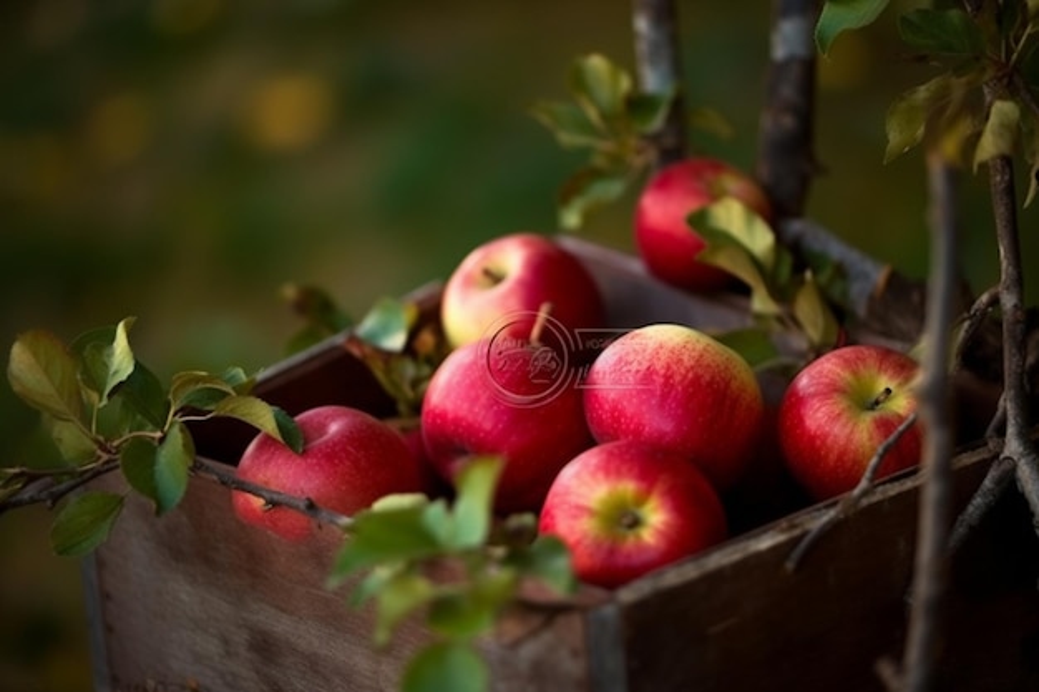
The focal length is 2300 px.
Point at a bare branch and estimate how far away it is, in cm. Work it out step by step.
Pixel: (273, 495)
Endpoints: (193, 465), (352, 525)
Apparent size = sqrt((352 - 193)^2 + (525 - 465)^2) = 170 px
Actual size: about 6.7 cm
Depth = focal length * actual size / apparent size = 2300 * 6.7 / 170 = 90.6 cm
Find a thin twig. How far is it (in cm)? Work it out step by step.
Pixel: (848, 497)
Endpoints: (787, 570), (917, 412)
Apparent size = sqrt((917 - 787)^2 + (570 - 412)^2) = 205 px
Actual size: about 7.7 cm
Depth = focal length * actual size / apparent size = 2300 * 7.7 / 205 = 86.4 cm
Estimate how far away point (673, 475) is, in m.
0.90
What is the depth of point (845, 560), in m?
0.89
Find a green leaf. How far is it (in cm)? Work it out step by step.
Pixel: (392, 538)
Endpoints: (336, 560), (448, 516)
Apparent size = sqrt((448 - 336)^2 + (560 - 516)^2) = 120 px
Actual size: about 4.2 cm
Depth = focal length * actual size / apparent size = 2300 * 4.2 / 120 = 80.5 cm
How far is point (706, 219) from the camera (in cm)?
114.7
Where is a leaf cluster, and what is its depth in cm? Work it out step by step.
Pixel: (608, 133)
Endpoints: (560, 224), (634, 83)
Apparent size = sqrt((634 - 560)^2 + (224 - 83)^2) = 159 px
Actual size: about 8.7 cm
Depth = focal length * actual size / apparent size = 2300 * 8.7 / 159 = 125.8 cm
